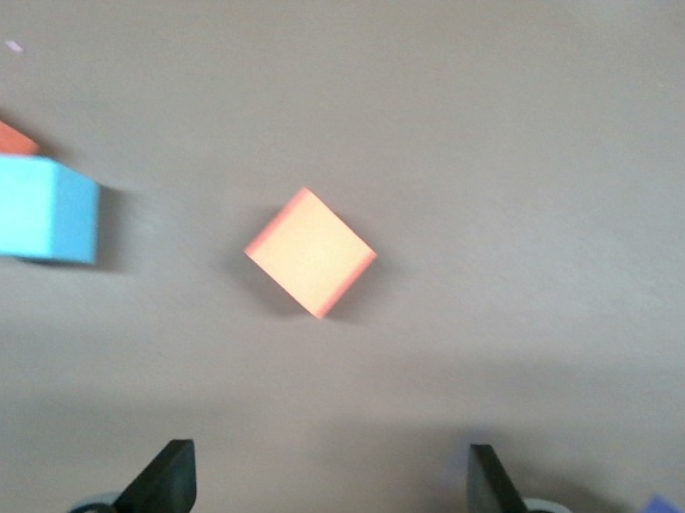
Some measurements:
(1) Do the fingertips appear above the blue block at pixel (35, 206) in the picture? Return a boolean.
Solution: False
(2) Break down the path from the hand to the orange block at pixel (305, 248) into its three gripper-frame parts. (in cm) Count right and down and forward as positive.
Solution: -2.7, -7.8, 15.1
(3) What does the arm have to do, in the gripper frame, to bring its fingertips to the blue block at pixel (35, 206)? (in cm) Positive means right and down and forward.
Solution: -19.7, -10.5, 13.7
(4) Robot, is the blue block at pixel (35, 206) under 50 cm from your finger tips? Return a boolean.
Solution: True
